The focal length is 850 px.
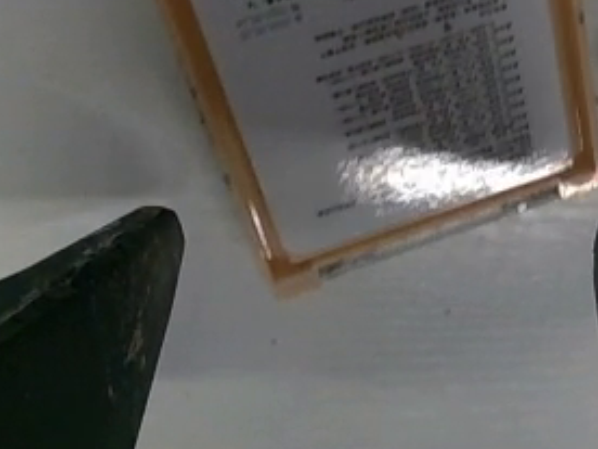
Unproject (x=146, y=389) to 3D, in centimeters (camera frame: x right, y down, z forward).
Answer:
(-2.4, 2.6, 14.3)

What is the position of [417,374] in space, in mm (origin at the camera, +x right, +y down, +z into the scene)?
(27, 34, 198)

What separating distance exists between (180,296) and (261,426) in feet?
0.132

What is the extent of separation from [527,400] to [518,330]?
22 mm

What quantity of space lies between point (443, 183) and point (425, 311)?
4.0 centimetres

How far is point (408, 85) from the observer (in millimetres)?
148

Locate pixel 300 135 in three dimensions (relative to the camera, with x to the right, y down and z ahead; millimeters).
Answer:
(0, -16, 150)

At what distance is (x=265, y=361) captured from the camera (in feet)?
0.619

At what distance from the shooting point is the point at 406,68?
0.146 meters

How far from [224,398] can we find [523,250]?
2.85 inches

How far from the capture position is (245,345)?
186 mm

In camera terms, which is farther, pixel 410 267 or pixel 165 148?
pixel 410 267

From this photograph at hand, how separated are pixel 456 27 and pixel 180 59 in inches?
1.84

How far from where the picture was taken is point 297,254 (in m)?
0.162

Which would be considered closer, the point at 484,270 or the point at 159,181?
the point at 159,181

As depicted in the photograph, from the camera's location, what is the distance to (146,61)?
0.493 ft

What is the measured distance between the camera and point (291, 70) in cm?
14.4

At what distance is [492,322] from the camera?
0.193 m

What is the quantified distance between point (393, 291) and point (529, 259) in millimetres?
31

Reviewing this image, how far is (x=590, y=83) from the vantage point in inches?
6.02
